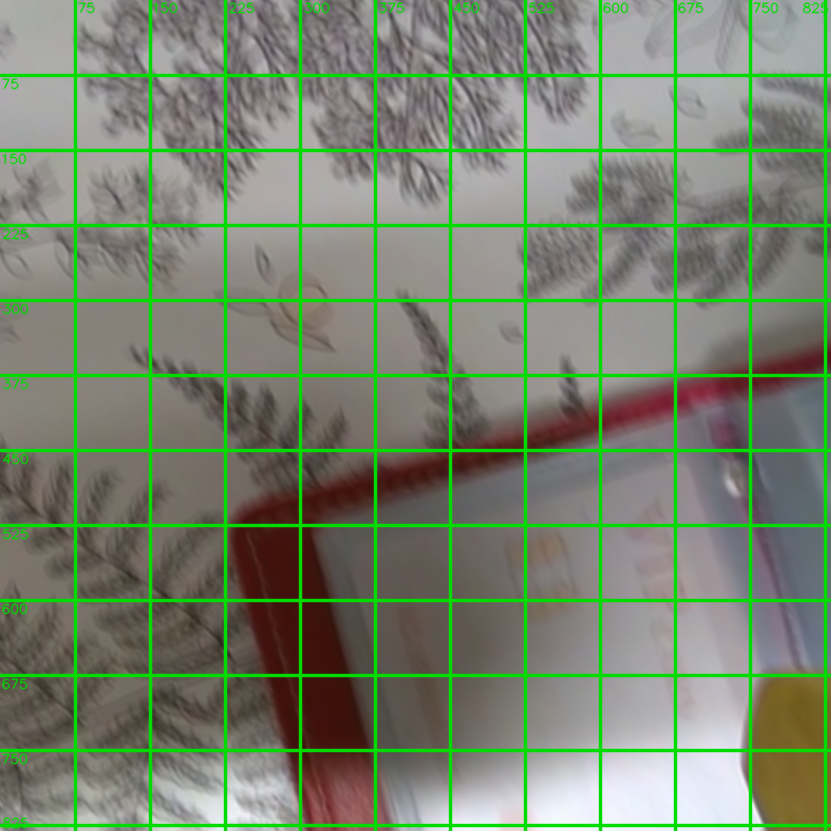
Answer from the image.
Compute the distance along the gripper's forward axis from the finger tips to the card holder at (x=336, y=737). 31 millimeters
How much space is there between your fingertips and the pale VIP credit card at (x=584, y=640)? 62 millimeters
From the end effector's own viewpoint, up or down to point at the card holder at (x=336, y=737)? down
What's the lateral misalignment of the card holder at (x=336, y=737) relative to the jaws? right: 6 millimeters
